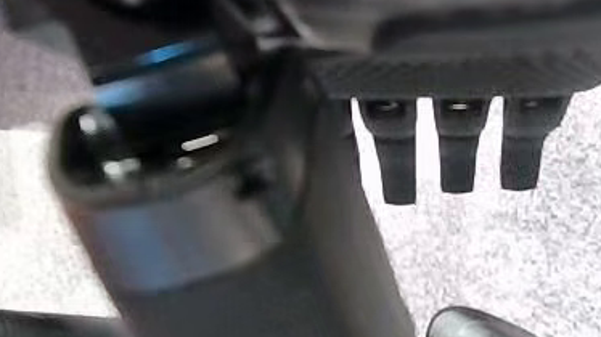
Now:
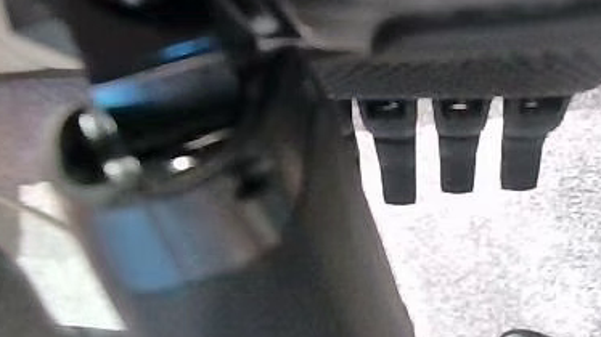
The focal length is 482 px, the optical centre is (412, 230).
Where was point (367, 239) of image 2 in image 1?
on the gripper
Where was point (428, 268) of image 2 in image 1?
hidden
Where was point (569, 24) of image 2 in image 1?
on the gripper
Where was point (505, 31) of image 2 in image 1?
on the gripper
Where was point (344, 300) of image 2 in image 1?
on the gripper
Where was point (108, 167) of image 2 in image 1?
on the gripper
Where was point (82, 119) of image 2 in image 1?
on the gripper
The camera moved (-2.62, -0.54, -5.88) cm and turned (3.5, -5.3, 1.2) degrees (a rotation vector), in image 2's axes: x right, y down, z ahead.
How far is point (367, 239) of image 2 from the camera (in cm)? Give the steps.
Match in image 1: it moves with the camera, so can't triangulate
Estimated depth ≈ 7.7 cm
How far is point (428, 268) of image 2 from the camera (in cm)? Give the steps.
Match in image 1: hidden, so can't triangulate
Estimated depth ≈ 52.6 cm
